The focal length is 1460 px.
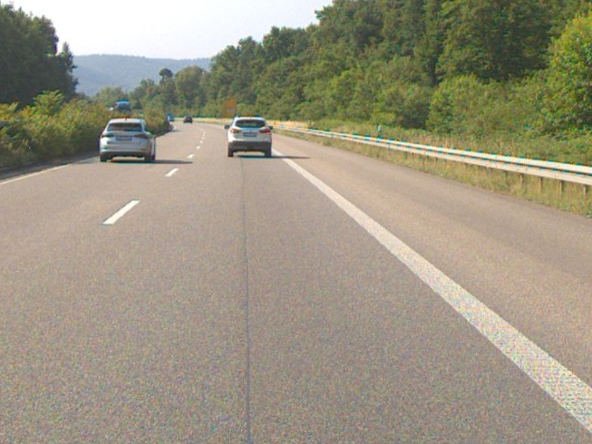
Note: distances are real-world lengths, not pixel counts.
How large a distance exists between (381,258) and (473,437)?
9.29 meters

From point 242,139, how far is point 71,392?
49.9 meters

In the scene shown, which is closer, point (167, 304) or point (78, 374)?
point (78, 374)

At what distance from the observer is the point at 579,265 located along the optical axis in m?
16.1

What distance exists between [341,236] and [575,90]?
21179 millimetres

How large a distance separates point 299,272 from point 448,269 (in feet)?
5.42

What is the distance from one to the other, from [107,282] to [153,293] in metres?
0.93

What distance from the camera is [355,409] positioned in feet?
26.4

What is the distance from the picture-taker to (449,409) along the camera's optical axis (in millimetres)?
8021

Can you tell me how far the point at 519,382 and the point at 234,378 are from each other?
67.7 inches

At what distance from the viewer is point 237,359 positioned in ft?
31.5

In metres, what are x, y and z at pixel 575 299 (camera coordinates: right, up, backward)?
(2.48, -0.65, -13.09)

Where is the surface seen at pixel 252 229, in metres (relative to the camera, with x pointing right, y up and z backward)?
(-0.61, -0.10, -20.49)

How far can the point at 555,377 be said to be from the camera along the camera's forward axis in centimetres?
907

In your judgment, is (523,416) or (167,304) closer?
(523,416)

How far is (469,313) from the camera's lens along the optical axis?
39.2ft

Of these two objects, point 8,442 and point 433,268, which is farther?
point 433,268

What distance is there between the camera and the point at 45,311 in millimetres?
11716

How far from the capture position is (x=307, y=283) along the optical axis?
14036 millimetres

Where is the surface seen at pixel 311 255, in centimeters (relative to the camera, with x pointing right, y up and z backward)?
(18, -37, -1678)

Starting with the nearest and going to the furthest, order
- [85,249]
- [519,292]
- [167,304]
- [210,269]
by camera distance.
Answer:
[167,304] < [519,292] < [210,269] < [85,249]

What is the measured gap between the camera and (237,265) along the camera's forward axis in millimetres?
15729

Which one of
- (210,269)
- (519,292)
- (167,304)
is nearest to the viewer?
(167,304)
